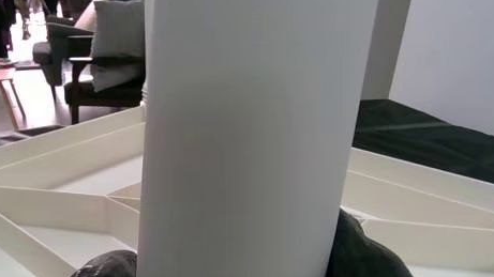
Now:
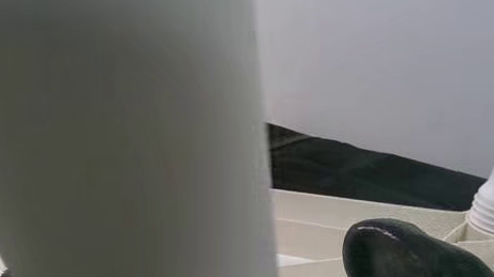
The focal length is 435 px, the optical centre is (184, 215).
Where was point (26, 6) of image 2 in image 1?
out of view
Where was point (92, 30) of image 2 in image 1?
out of view
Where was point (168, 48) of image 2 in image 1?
out of view
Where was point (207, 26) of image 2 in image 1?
out of view
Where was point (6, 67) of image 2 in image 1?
out of view
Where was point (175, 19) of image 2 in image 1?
out of view
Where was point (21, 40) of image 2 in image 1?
out of view
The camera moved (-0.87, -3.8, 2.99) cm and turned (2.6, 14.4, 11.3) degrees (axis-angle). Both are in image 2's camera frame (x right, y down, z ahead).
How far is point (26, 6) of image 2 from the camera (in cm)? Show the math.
In image 1: out of view, so can't triangulate
Depth ≈ 5.3 cm
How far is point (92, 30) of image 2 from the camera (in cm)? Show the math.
In image 1: out of view, so can't triangulate
Depth ≈ 5.9 cm
